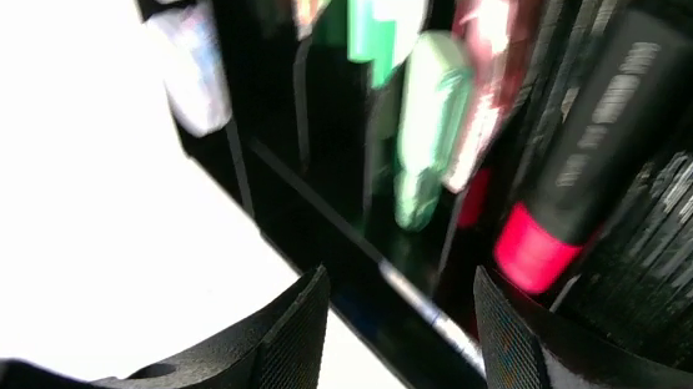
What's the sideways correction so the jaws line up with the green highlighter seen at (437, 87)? right by 1.1 cm
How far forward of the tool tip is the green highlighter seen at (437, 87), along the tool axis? approximately 4.3 cm
